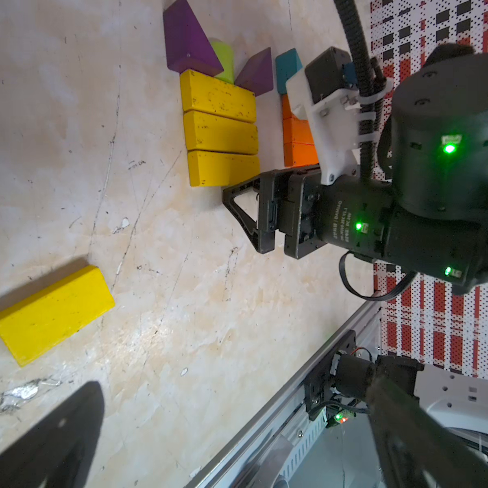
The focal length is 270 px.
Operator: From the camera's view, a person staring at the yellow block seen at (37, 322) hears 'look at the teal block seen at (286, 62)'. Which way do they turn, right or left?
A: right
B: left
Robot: A
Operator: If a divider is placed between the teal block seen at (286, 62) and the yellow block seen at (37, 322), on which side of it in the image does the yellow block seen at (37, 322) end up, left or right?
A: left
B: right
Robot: A
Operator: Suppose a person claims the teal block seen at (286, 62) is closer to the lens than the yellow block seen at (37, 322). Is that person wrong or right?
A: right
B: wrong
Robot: B
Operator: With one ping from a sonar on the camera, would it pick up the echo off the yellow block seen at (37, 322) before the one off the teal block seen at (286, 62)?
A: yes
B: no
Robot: A
